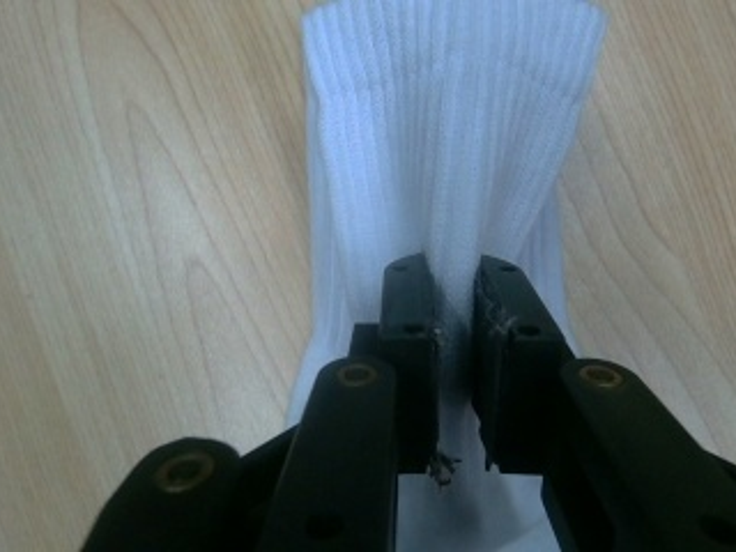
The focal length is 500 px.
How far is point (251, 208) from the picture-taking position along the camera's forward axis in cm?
14.5

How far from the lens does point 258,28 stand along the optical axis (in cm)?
14.9

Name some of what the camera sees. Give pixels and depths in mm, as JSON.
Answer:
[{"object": "ribbed sock", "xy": [447, 148], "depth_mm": 103}]

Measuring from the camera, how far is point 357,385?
0.070 meters

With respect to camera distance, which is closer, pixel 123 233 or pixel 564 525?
pixel 564 525

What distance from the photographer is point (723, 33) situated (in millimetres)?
147

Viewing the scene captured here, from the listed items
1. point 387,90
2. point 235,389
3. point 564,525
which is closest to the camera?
point 564,525

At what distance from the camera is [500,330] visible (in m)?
0.078

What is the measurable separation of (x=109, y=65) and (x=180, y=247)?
2.27 inches

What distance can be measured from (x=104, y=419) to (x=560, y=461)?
124mm

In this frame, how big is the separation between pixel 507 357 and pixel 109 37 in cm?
14.7

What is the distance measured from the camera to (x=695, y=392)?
139 millimetres

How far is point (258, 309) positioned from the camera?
143 millimetres

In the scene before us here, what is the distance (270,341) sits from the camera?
0.467 feet

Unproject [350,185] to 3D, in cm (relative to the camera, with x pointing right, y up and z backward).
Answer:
(-0.4, 2.1, -11.4)

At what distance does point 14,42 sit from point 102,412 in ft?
0.359

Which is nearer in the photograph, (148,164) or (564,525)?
(564,525)

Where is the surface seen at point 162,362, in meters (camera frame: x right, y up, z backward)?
(-0.057, -0.024, -0.142)
